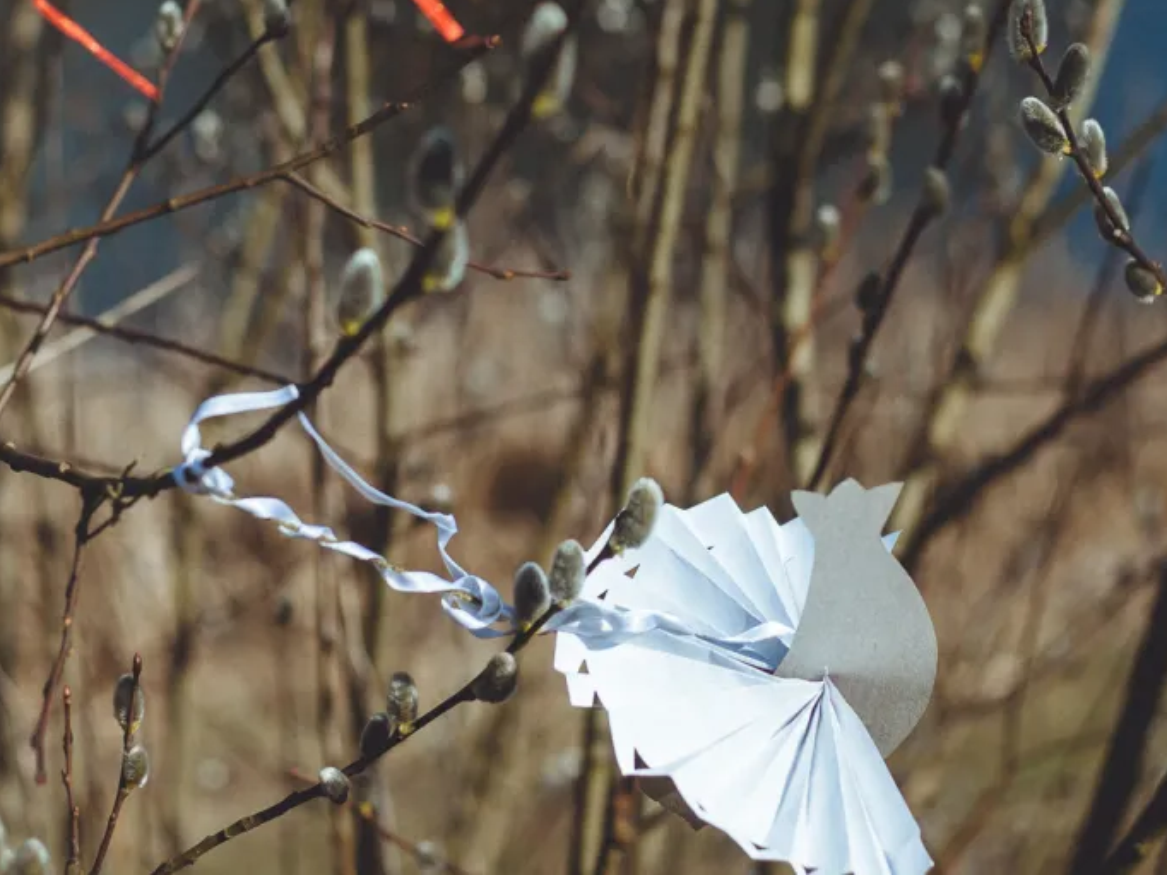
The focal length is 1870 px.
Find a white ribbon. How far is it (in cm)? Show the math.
Location: (457, 583)
Edge pixels: (180, 446), (770, 668)
Apparent size = √((770 - 180)² + (668 - 446)²) = 630 px
Real size ≈ 16.0 cm
Depth = focal length · real size / apparent size = 1870 · 16.0 / 630 = 47.5 cm
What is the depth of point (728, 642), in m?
0.480
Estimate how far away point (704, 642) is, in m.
0.478
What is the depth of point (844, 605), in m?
0.469
